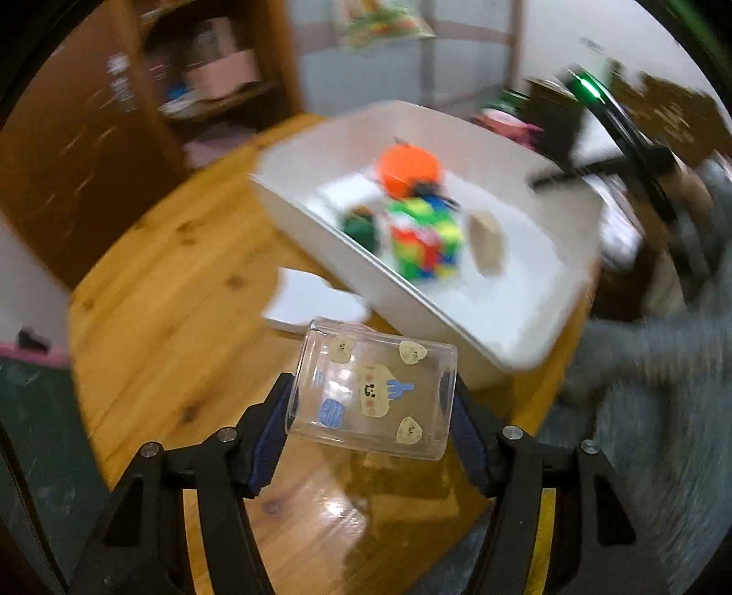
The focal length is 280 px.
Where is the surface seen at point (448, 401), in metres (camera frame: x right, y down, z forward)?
(0.031, 0.037, 0.100)

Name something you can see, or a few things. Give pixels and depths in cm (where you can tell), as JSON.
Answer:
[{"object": "white bin", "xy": [426, 316], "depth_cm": 16.8}, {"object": "grey fleece sleeve", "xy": [641, 375]}, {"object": "clear glass cup", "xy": [373, 389]}, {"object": "round wooden table", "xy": [174, 298], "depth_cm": 27.8}]

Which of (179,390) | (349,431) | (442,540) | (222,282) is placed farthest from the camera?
(222,282)

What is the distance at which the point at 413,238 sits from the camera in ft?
0.716

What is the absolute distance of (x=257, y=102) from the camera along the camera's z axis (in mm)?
800

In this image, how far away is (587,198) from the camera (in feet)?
0.708

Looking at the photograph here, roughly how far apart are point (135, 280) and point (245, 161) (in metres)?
0.280

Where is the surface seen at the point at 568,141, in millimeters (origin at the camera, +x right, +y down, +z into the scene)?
(1489, -1203, 1396)

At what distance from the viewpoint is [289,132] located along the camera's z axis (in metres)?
0.476

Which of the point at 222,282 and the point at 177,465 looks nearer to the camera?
the point at 177,465

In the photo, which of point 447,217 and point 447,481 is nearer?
point 447,481

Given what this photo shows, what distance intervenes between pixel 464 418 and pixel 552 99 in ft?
7.581

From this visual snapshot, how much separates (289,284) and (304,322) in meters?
0.040

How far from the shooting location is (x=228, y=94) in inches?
25.53

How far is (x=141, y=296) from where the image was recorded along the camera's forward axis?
28.5 cm

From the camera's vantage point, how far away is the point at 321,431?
97 mm

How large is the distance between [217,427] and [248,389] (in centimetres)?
4.6

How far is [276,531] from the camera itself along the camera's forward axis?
6.12 inches
